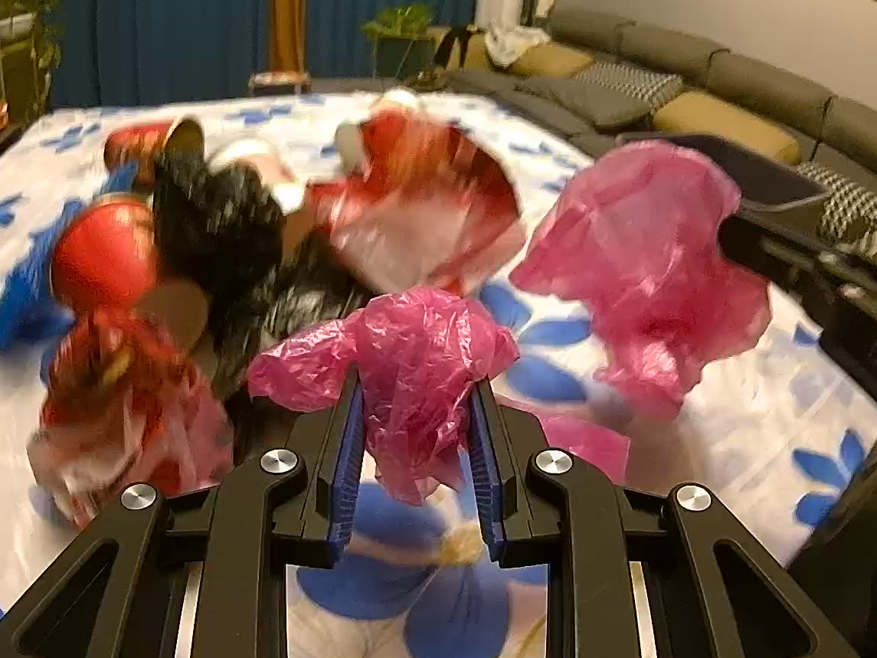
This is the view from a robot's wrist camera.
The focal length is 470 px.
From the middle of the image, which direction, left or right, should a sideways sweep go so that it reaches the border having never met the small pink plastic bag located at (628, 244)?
left

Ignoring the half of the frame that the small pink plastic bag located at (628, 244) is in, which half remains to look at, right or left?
left

